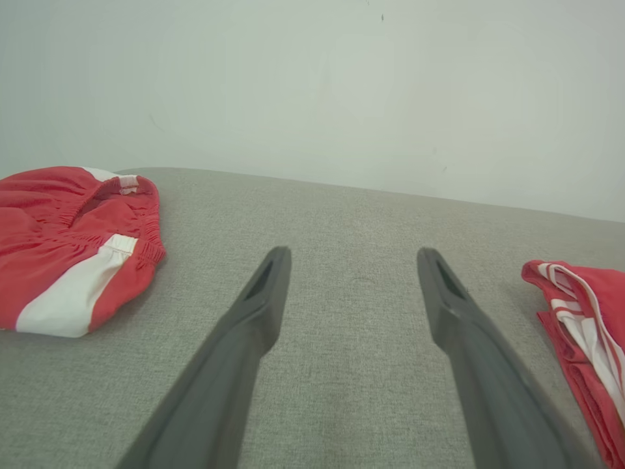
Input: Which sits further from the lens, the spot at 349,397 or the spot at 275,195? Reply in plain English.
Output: Looking at the spot at 275,195 and the spot at 349,397, the one further back is the spot at 275,195.
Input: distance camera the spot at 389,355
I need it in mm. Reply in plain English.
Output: Seen from the camera, the spot at 389,355 lies at a depth of 214mm.
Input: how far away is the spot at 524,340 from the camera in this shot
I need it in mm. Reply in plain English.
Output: The camera depth at the spot at 524,340 is 228mm.
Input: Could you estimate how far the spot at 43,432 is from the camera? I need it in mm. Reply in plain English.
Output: In this image, the depth of the spot at 43,432 is roughly 171mm.
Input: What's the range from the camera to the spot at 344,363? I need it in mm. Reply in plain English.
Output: The depth of the spot at 344,363 is 209mm.
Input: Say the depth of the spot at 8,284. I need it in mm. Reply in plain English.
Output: The camera is separated from the spot at 8,284 by 202mm.
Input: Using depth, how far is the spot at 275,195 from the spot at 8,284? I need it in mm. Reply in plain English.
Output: Between the spot at 275,195 and the spot at 8,284, the distance is 275mm.
